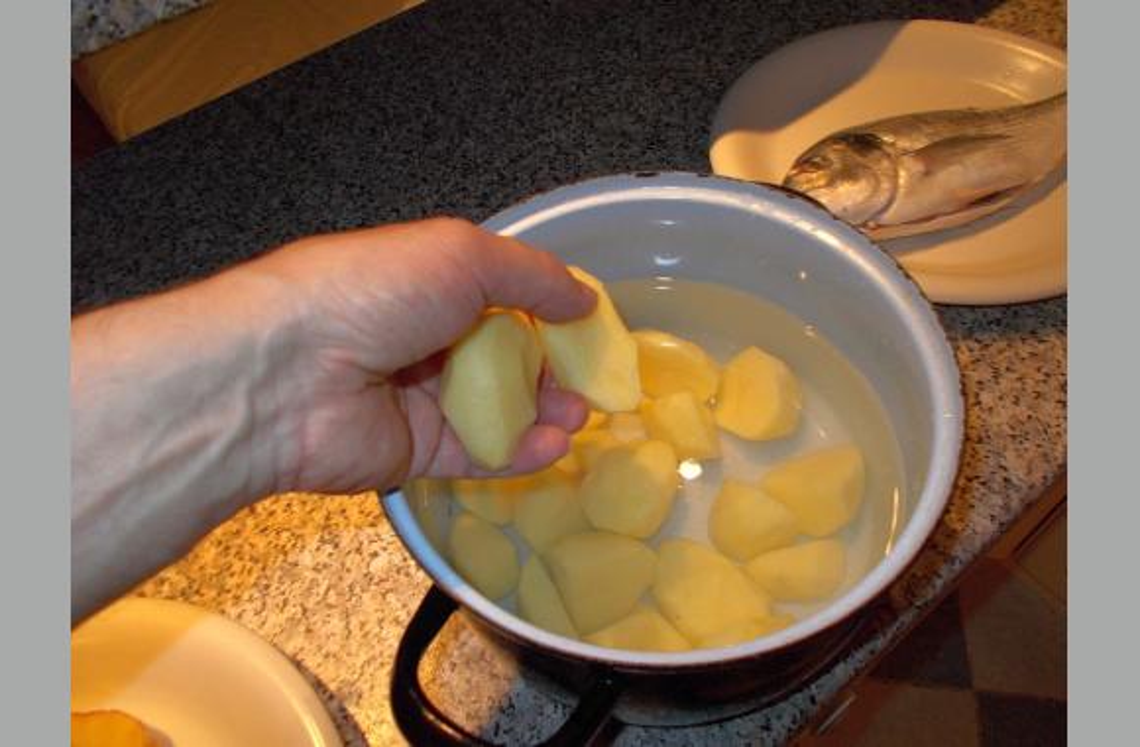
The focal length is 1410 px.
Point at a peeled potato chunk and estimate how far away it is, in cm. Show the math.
Location: (492, 386)
Edge pixels: (480, 464), (504, 311)
Span in the image = sqrt((504 - 480)^2 + (464 - 311)^2) = 155 px
Physical span ≈ 6.5 cm
Distance from the camera = focal length * physical span / span in the image = 1410 * 6.5 / 155 = 59.1 cm
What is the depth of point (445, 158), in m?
0.81
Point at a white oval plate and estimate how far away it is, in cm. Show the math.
Location: (891, 89)
Edge pixels: (765, 57), (1064, 230)
Span in the image = sqrt((1064 - 765)^2 + (230 - 57)^2) = 345 px
Physical span ≈ 20.0 cm
Distance from the camera = focal length * physical span / span in the image = 1410 * 20.0 / 345 = 81.7 cm
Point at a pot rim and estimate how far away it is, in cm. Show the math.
Location: (873, 270)
Edge pixels: (559, 651), (865, 238)
Span in the image = sqrt((865 - 559)^2 + (651 - 238)^2) = 514 px
Physical span ≈ 21.5 cm
Distance from the camera = focal length * physical span / span in the image = 1410 * 21.5 / 514 = 59.0 cm
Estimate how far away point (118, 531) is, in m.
0.51
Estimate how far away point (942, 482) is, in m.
0.54
